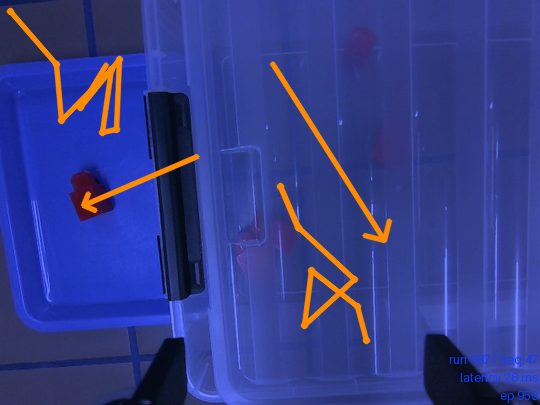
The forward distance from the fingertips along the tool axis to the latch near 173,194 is 16.6 centimetres.
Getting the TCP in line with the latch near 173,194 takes 9.5 centimetres to the left and 4.7 centimetres up.
